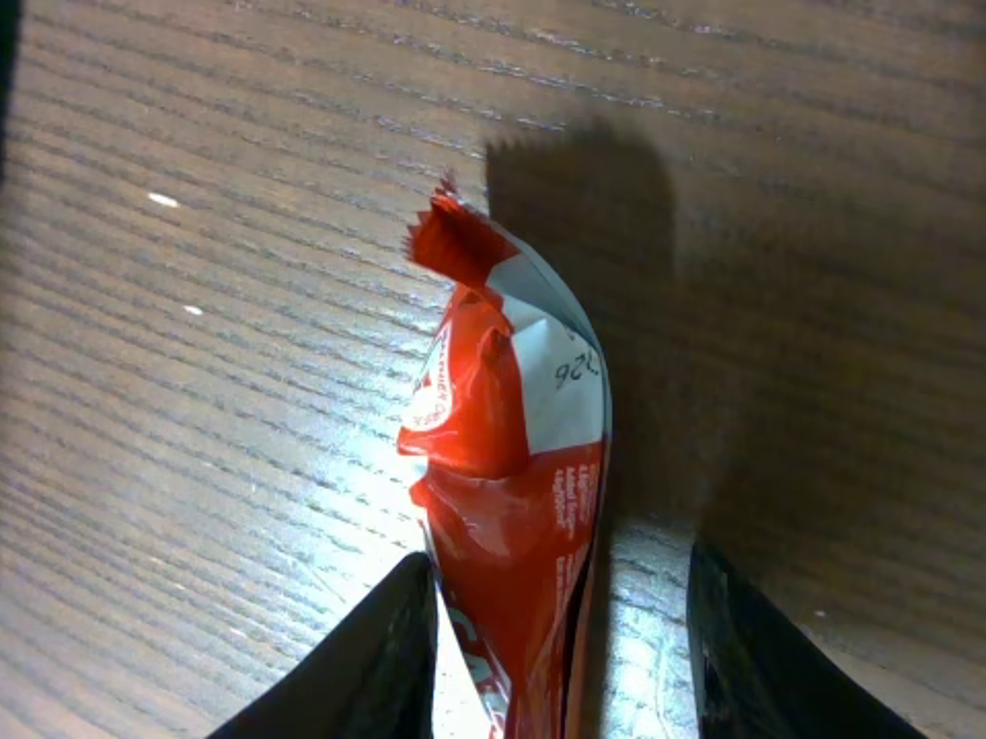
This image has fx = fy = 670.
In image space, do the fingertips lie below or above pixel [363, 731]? above
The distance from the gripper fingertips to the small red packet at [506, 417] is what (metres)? 0.036 m
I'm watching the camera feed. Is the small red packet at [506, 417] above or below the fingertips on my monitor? above
